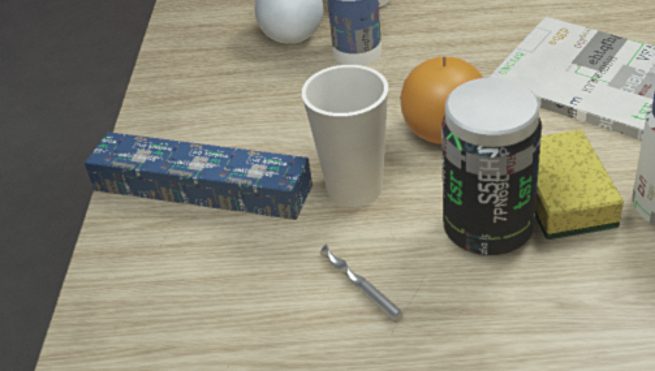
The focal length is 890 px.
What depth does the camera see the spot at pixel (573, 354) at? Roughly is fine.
24 inches
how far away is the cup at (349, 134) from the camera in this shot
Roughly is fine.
27 inches
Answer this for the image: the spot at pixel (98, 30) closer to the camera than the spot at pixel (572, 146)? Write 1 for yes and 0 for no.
0
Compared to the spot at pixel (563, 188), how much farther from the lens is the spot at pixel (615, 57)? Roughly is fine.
6 inches
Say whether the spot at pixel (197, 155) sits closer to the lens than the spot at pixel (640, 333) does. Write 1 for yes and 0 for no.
0
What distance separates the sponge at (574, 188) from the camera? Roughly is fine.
28 inches
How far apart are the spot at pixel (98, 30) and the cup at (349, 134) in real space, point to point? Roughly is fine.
87 inches
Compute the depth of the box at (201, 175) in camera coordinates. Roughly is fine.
30 inches
